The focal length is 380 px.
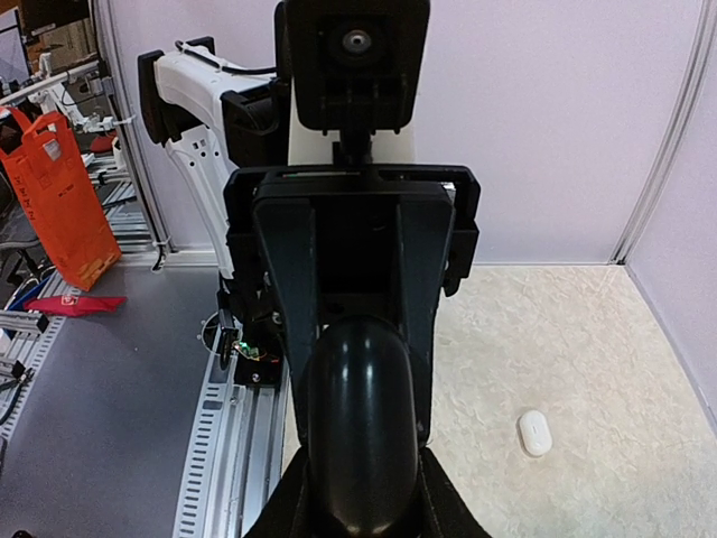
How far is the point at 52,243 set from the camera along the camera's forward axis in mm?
548

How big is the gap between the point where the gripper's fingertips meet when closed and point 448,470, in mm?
408

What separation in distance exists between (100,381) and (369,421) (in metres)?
0.61

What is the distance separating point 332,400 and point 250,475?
43.4cm

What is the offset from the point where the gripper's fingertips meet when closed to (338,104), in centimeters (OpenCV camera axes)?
(-0.7, -9.9, 0.8)

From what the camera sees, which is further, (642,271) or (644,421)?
(642,271)

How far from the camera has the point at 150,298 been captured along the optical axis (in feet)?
2.07

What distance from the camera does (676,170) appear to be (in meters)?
0.57

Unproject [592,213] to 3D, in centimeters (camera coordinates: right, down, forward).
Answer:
(48.7, -11.3, 69.7)

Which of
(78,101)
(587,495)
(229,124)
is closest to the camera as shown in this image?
(229,124)

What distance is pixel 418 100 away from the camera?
0.55 meters

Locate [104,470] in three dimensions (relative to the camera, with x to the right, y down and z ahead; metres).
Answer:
(-0.350, 0.278, 0.392)

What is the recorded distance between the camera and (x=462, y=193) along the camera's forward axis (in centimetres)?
14.8

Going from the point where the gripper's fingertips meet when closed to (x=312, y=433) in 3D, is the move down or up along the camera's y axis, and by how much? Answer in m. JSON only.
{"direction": "up", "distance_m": 0.017}

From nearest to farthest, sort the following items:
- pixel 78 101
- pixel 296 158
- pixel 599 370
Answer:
pixel 296 158, pixel 599 370, pixel 78 101

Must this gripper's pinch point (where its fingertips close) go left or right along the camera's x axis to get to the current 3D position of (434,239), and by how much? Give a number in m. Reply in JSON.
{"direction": "right", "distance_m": 0.022}

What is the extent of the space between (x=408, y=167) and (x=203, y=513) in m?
0.46

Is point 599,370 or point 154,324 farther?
point 154,324

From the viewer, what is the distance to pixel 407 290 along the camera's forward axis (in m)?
0.11

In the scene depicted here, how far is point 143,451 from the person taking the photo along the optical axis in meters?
0.42

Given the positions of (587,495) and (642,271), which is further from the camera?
(642,271)

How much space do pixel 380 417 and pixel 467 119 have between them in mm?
590

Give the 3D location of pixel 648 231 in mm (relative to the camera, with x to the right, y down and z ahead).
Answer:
(634, -79, 674)

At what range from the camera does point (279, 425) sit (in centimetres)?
47.3

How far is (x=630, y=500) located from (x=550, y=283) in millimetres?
430

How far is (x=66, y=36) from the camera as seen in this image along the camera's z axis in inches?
122.92
